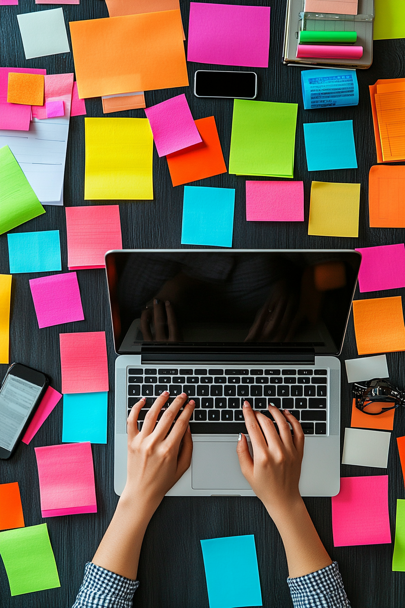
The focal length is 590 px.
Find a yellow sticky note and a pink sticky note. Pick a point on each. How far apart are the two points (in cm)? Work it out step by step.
Yellow sticky note: pixel (118, 159), depth: about 82.2 cm
Pink sticky note: pixel (66, 479), depth: about 82.0 cm
Difference across the image: about 44.9 cm
Depth difference = 82.2 - 82.0 = 0.2 cm
Straight-line distance = sqrt(difference across the image^2 + depth difference^2) = sqrt(44.9^2 + 0.2^2) = 44.9 cm
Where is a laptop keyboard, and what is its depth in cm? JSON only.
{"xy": [234, 391], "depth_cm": 80.8}
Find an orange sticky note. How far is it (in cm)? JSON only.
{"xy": [129, 54], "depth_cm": 81.9}
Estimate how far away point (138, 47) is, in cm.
81.9
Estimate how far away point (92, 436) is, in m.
0.822
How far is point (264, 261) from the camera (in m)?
0.713
